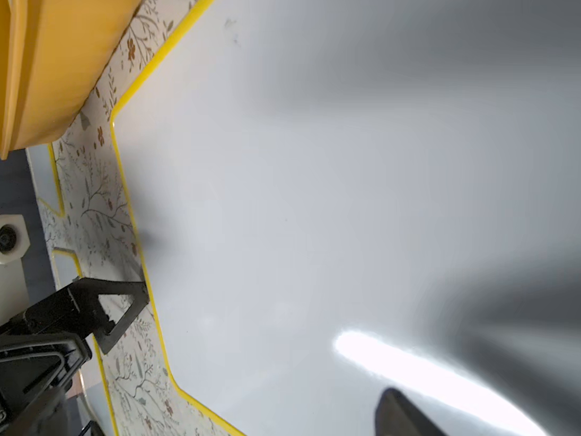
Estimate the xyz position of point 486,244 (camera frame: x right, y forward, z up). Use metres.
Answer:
(0.048, 0.101, -0.006)

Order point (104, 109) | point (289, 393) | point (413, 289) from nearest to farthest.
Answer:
point (413, 289), point (289, 393), point (104, 109)

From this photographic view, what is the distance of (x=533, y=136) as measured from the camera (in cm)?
8.9

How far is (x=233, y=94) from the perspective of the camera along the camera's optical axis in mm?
156

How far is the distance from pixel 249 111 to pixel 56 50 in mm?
129

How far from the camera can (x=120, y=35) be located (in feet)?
0.687

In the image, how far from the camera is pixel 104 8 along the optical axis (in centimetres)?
16.9

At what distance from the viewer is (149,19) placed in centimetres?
19.4

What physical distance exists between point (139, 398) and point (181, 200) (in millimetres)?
286

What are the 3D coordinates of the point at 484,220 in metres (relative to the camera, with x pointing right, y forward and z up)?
(0.047, 0.100, 0.000)

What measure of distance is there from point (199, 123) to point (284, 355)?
4.53 inches

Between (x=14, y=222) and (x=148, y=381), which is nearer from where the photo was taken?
(x=14, y=222)

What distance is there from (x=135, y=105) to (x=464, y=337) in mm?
222

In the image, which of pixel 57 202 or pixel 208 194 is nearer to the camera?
pixel 208 194

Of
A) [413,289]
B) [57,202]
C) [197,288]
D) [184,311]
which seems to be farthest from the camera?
[57,202]

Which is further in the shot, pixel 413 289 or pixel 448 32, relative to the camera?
pixel 413 289

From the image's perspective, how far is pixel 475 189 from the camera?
99 mm

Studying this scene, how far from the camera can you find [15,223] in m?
0.229

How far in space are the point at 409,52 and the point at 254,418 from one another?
0.187m

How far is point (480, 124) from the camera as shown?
0.095 m

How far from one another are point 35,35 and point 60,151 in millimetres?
327

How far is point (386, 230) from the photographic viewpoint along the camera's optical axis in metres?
0.119

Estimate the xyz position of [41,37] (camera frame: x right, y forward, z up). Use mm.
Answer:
(-130, 164, 88)
